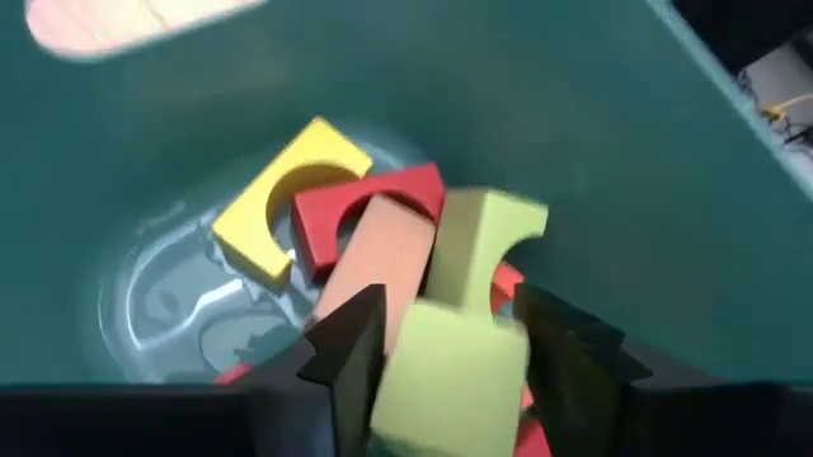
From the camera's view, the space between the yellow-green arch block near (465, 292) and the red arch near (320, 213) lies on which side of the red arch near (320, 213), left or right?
right

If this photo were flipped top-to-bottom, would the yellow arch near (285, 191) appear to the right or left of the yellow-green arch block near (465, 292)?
left

